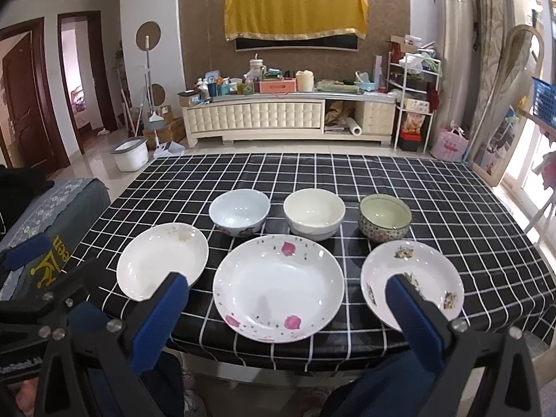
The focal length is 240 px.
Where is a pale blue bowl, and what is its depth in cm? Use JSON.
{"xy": [238, 211], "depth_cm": 44.3}
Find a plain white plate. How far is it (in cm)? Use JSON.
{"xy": [162, 258], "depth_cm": 37.0}
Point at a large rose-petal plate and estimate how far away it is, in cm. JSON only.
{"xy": [278, 287], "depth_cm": 33.2}
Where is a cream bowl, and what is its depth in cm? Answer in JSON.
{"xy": [313, 213], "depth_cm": 44.5}
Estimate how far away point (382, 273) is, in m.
0.339
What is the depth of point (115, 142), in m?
2.264
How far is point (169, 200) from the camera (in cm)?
52.2
